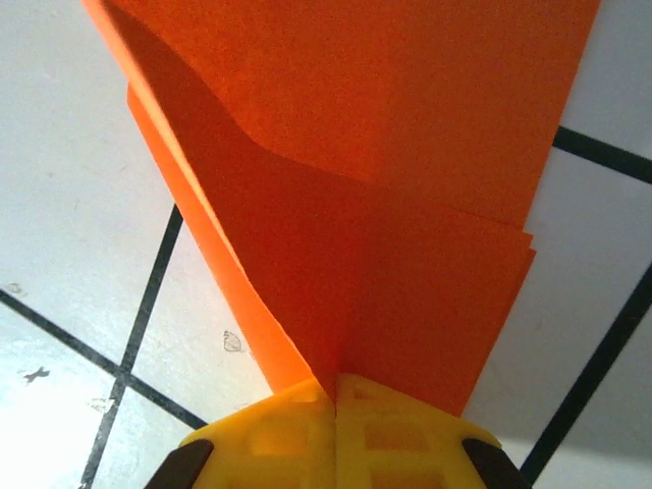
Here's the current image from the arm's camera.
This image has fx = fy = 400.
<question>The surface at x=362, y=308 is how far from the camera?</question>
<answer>8.9 cm</answer>
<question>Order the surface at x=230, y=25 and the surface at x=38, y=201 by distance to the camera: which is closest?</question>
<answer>the surface at x=230, y=25</answer>
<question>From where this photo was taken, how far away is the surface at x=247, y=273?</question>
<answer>9.2 cm</answer>
